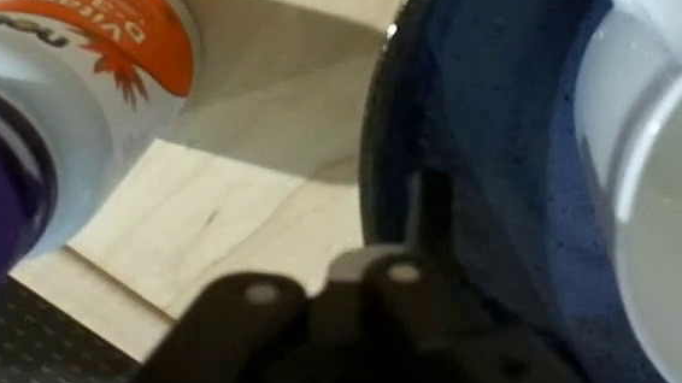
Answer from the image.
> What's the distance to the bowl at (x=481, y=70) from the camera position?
23.2 centimeters.
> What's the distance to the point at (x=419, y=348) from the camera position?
10.2 centimeters.
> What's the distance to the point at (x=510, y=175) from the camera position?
25.0 centimeters.
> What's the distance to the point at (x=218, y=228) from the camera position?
28.9 centimeters.
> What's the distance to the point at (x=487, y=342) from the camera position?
9.9 centimeters.
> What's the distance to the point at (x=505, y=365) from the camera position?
9.5 centimeters.
